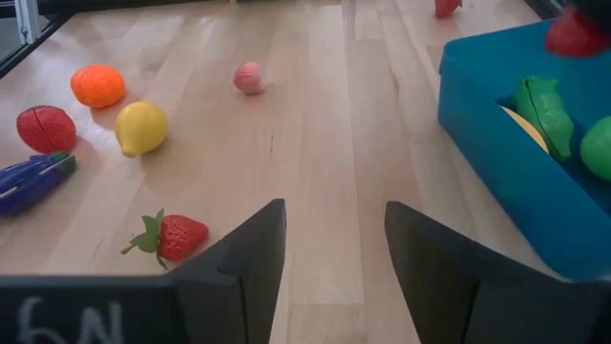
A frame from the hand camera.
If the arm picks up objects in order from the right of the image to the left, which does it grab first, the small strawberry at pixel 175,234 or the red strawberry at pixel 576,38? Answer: the red strawberry
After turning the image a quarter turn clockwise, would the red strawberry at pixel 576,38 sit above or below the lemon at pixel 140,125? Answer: below
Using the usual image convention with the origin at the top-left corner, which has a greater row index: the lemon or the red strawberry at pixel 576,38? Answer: the lemon
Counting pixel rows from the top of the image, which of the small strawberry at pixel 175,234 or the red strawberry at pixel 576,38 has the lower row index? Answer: the red strawberry
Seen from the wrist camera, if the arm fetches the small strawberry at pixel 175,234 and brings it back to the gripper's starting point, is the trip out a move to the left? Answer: yes
